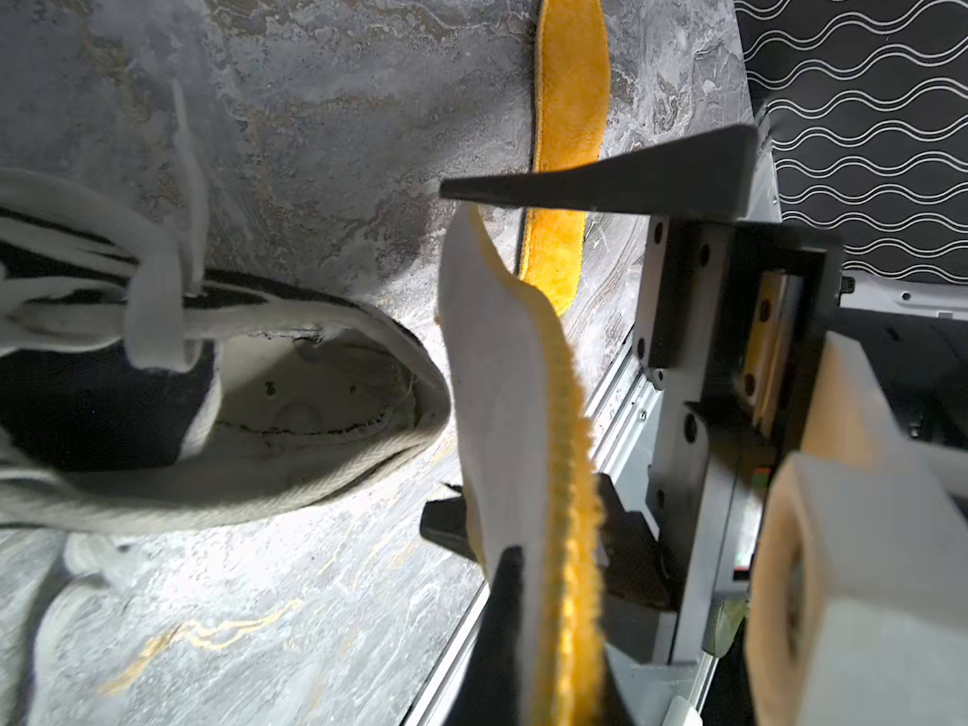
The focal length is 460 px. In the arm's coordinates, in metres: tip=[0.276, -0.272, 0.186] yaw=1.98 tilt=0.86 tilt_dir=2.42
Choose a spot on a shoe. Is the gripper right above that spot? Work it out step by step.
Shoe: pixel (125, 390)
Spot straight below the gripper: (543, 576)
Offset right in the image ≈ -0.054 m
Offset up in the image ≈ 0.026 m
Image right, in the arm's axes = (cos(yaw), sin(yaw)) = (cos(1.98), sin(1.98)) = (-0.398, 0.917)
Image up, in the arm's axes = (-sin(yaw), cos(yaw)) = (-0.917, -0.398)
Move = offset right · image right + offset up · image up = -0.054 · (-0.398, 0.917) + 0.026 · (-0.917, -0.398) = (-0.002, -0.060) m
Target = tip + move = (0.276, -0.272) + (-0.002, -0.060) = (0.274, -0.332) m
Distance to move = √((-0.002)² + (-0.060)²) = 0.060 m
Lined up (within 0.02 m)? 0.060 ≥ 0.02, so no
